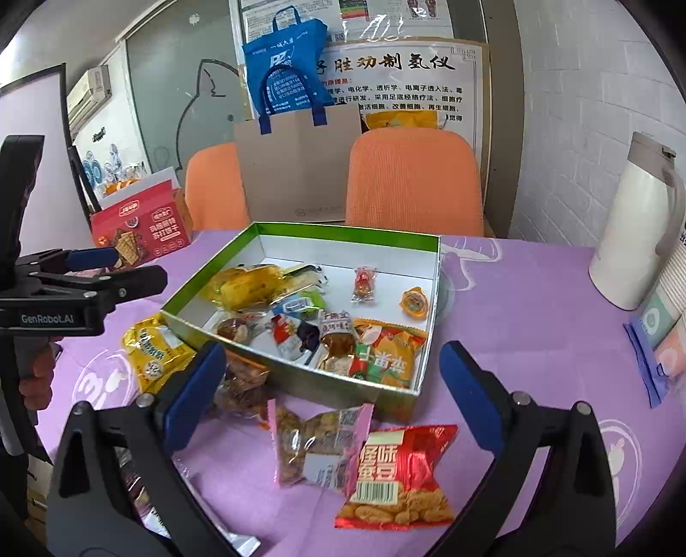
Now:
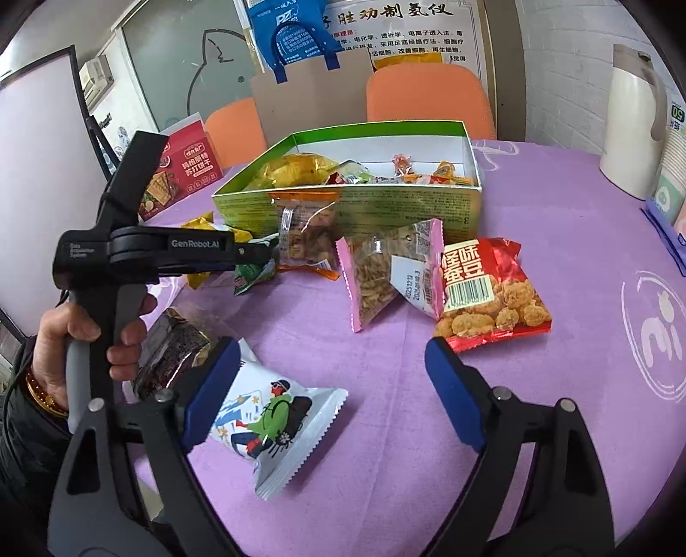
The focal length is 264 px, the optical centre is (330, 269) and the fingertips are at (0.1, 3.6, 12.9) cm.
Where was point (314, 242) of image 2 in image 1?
[248, 396]
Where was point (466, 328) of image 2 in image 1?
[368, 515]
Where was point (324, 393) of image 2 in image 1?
[241, 539]
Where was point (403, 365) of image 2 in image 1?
[312, 525]
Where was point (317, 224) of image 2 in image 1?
[249, 388]
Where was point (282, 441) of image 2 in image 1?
out of view
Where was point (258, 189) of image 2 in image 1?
[207, 302]
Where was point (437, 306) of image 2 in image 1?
[349, 488]
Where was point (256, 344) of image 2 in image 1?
[197, 477]
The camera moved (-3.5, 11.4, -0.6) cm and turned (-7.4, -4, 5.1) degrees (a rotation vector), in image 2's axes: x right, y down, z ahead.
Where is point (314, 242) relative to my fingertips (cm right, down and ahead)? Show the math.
Match in image 1: (248, 396)
Lens distortion: too large to triangulate
Estimated depth ≈ 22.3 cm
Right of the camera = (x - centre x) * depth / focal length = (314 - 330) * 22.3 / 264 = -1.4 cm
Down from the camera = (y - centre y) * depth / focal length = (242 - 269) * 22.3 / 264 = -2.3 cm
Offset = (right, down, depth) - fingertips = (-1.4, -2.3, 22.3) - (0.1, 3.6, 12.9) = (-1.5, -5.9, 9.4) cm
Between the fingers? no
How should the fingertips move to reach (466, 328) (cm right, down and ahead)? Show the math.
Match in image 1: (368, 515)
Lens distortion: too large to triangulate
Estimated depth ≈ 14.5 cm
Right of the camera ≈ 8.4 cm
Down from the camera ≈ 3.7 cm
Offset = (right, down, depth) - fingertips = (8.4, 3.7, 14.5) - (0.1, 3.6, 12.9) = (8.3, 0.1, 1.6) cm
Between the fingers? no
